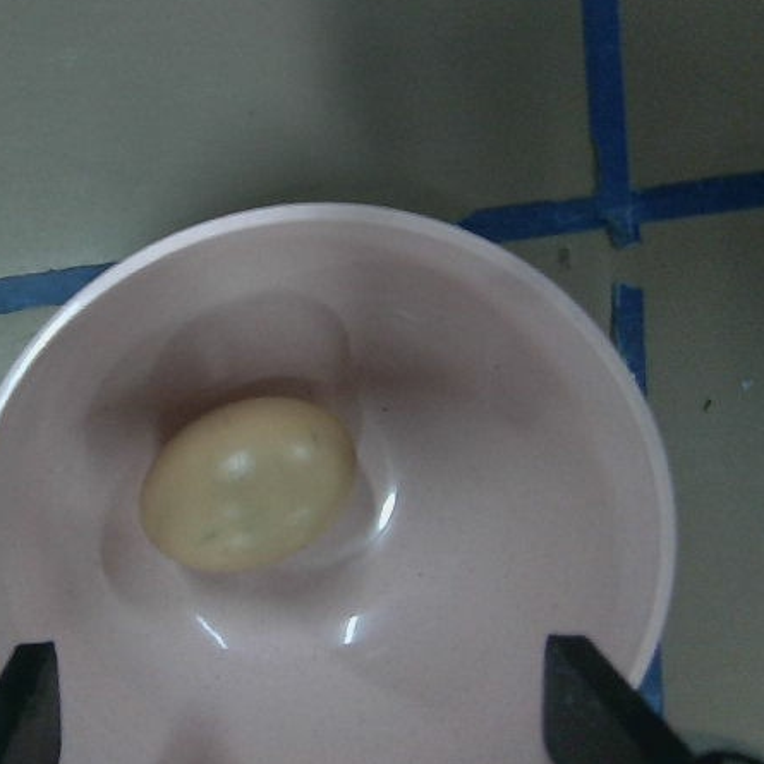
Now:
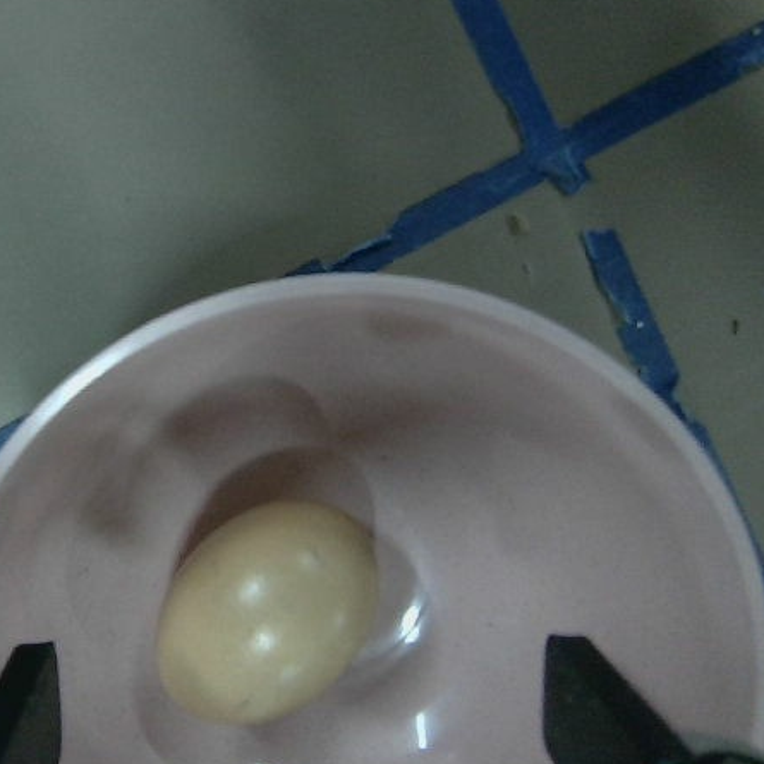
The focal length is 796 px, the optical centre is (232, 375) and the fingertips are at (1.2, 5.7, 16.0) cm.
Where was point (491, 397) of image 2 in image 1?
[502, 382]
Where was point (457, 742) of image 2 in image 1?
[376, 648]
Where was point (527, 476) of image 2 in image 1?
[503, 459]
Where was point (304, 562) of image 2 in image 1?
[295, 452]
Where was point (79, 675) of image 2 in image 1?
[70, 493]
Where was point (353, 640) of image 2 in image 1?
[308, 533]
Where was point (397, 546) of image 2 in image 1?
[367, 480]
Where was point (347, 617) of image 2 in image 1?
[312, 513]
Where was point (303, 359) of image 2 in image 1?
[354, 297]
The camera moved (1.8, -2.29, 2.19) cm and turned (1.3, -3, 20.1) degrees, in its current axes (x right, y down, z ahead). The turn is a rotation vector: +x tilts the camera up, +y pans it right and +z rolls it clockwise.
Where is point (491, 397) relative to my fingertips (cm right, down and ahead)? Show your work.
In image 1: (502, 382)
Lens distortion: small
Corrected for the turn = (502, 382) rotated by (-1.3, 3, -20.1) degrees = (537, 298)
Disparity in y = 298 - 397 = -99 px
Pixels from centre = 298 - 375 = -77 px
Depth = (focal length * move down - pixels from centre * move ahead) / disparity = (796 * (-2.29) - (-77) * 2.19) / (-99) = (-1822.84 - (-168.63)) / (-99) = -1654.21 / (-99) = 16.7 cm
Right of the camera = (x - centre x) * depth / focal length = (491 - 232) * 16.7 / 796 = 5.4 cm
Down from the camera = (y - centre y) * depth / focal length = (397 - 375) * 16.7 / 796 = 0.5 cm
Offset = (right, down, depth) - fingertips = (5.4, 0.5, 16.7) - (1.2, 5.7, 16.0) = (4.2, -5.2, 0.7) cm
If I closed now, would that point be between the fingertips? no
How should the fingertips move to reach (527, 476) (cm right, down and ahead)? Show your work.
In image 1: (503, 459)
Lens distortion: small
Corrected for the turn = (503, 459) rotated by (-1.3, 3, -20.1) degrees = (566, 371)
Disparity in y = 371 - 476 = -105 px
Pixels from centre = 371 - 375 = -4 px
Depth = (focal length * move down - pixels from centre * move ahead) / disparity = (796 * (-2.29) - (-4) * 2.19) / (-105) = (-1822.84 - (-8.76)) / (-105) = -1814.08 / (-105) = 17.3 cm
Right of the camera = (x - centre x) * depth / focal length = (527 - 232) * 17.3 / 796 = 6.4 cm
Down from the camera = (y - centre y) * depth / focal length = (476 - 375) * 17.3 / 796 = 2.2 cm
Offset = (right, down, depth) - fingertips = (6.4, 2.2, 17.3) - (1.2, 5.7, 16.0) = (5.2, -3.5, 1.3) cm
If I closed now, would that point be between the fingertips? no
